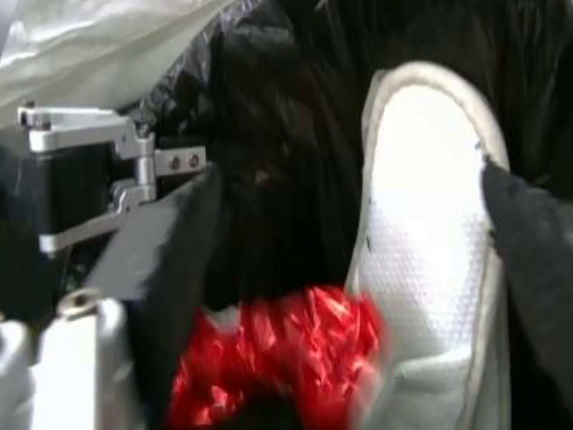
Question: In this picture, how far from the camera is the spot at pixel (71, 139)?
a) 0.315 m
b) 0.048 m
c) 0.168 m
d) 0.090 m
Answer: c)

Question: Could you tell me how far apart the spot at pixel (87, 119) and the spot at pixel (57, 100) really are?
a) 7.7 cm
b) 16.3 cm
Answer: b)

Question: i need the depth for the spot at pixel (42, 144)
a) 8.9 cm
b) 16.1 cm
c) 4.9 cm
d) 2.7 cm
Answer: b)

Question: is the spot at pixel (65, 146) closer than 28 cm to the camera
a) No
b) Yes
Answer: b)

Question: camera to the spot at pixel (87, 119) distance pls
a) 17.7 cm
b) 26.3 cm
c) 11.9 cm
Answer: a)

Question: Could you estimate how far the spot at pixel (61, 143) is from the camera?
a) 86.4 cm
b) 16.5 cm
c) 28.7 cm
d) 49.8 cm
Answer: b)

